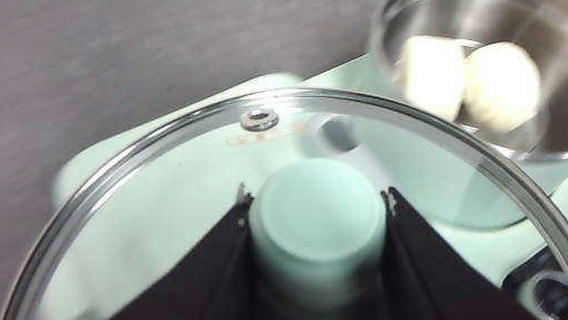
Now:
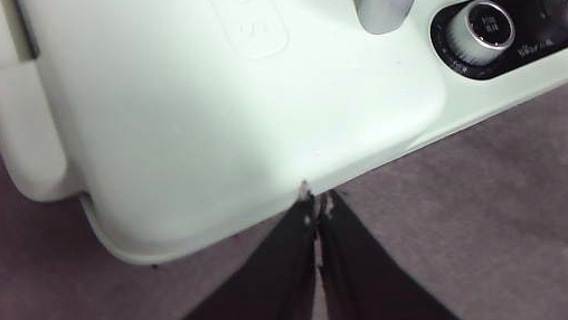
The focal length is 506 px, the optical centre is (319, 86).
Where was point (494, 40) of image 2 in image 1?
[566, 318]
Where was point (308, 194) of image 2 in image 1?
on the gripper
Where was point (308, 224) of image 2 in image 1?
on the gripper
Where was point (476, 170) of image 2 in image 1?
out of view
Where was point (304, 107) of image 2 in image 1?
out of view
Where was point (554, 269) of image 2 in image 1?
out of view
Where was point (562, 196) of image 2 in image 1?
out of view
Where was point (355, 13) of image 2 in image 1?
out of view
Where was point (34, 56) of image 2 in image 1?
out of view
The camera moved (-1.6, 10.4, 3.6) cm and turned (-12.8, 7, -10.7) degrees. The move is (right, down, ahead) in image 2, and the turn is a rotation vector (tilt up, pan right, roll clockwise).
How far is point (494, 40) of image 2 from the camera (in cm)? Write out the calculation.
In image 1: (566, 318)
Lens distortion: small
Without the rotation = (566, 318) rotated by (12.8, -7, 10.7) degrees = (447, 216)
Shift in y = 216 − 40 = 176 px
Pixels from centre = 216 − 86 = 130 px
Depth = (focal length × move down − pixels from centre × move ahead) ÷ shift = (506 × 10.4 − 130 × 3.6) ÷ 176 = (5262.4 − 468) ÷ 176 = 4794.4 ÷ 176 = 27.2 cm
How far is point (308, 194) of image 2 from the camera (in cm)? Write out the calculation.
In image 1: it moves with the camera, so can't triangulate
Depth by eye ≈ 12.4 cm
